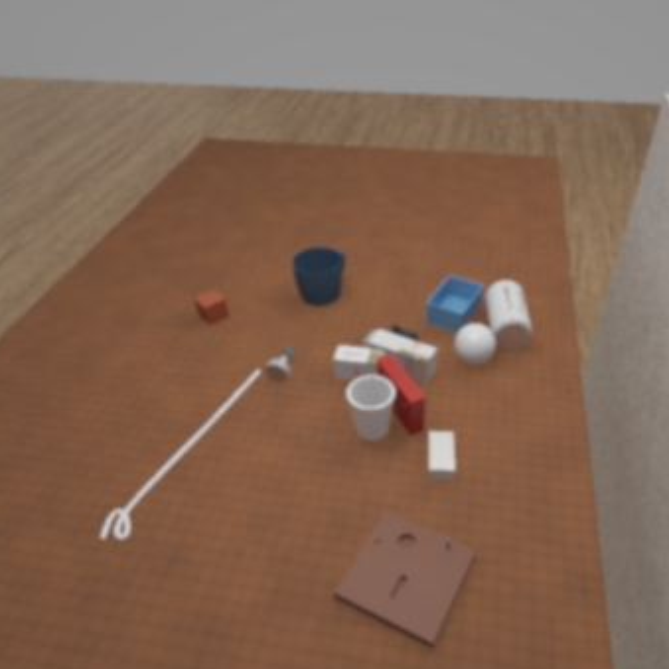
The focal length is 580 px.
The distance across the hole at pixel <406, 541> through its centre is 2.1 centimeters.
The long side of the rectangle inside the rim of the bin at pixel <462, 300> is 9.4 centimeters.
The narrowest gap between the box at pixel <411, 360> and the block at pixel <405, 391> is 3.5 centimeters.
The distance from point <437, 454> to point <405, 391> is 9.9 centimeters.
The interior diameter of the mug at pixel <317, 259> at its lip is 8.9 centimeters.
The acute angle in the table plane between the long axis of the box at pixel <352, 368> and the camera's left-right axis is 14 degrees.
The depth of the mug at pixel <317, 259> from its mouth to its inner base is 7.6 centimeters.
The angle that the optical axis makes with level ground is 39 degrees.
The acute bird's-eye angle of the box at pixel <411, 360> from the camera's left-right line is 33 degrees.
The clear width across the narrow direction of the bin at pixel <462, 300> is 6.5 centimeters.
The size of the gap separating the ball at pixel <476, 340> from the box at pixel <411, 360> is 3.7 centimeters.
